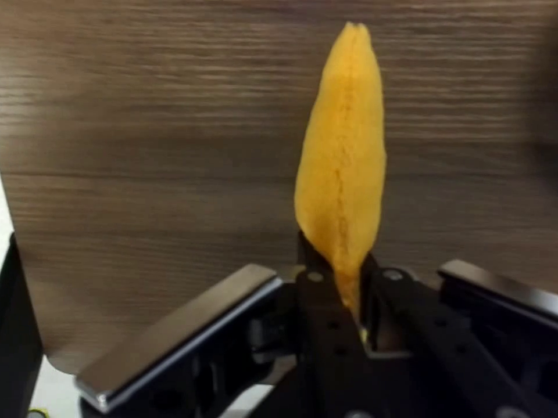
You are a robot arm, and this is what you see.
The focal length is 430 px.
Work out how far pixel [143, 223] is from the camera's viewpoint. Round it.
Approximately 9 inches.
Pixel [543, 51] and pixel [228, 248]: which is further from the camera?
Pixel [228, 248].
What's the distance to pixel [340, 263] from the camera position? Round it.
Approximately 5 inches.
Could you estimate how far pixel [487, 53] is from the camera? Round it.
Approximately 7 inches.
